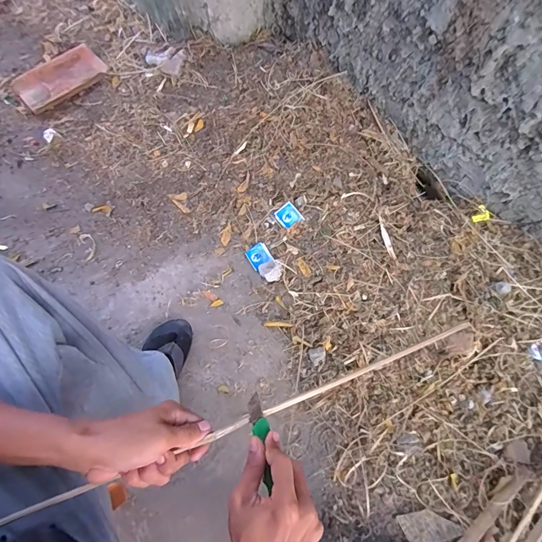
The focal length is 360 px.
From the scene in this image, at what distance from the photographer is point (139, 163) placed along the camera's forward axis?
107.5 cm

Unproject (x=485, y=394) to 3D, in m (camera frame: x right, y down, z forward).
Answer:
(0.461, 0.265, 0.764)

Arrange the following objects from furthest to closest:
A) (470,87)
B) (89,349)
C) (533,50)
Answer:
(470,87) → (533,50) → (89,349)

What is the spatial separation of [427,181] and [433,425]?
67.2 cm

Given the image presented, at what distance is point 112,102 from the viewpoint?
1.16 metres

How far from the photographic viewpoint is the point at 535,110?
724 mm

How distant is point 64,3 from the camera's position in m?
1.39

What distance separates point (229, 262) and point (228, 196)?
200mm

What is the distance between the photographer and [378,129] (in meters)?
1.03

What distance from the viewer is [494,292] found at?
0.85 metres

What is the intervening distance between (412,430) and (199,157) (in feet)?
2.95

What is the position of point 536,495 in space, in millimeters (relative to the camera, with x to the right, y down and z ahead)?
(508, 429, 679)

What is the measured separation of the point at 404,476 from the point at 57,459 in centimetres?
63.8

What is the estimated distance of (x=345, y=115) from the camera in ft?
3.46

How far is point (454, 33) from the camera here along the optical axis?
76.6 cm

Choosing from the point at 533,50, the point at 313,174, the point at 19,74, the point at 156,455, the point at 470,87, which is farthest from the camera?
the point at 19,74

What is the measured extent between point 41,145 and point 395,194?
1092mm

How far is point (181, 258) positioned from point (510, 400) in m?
0.83

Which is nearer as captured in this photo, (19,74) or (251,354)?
(251,354)

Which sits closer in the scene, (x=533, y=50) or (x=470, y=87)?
(x=533, y=50)

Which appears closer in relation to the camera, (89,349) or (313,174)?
(89,349)

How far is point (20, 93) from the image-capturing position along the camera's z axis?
1.19m

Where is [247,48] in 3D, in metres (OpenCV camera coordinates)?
(-0.074, -0.709, 1.133)
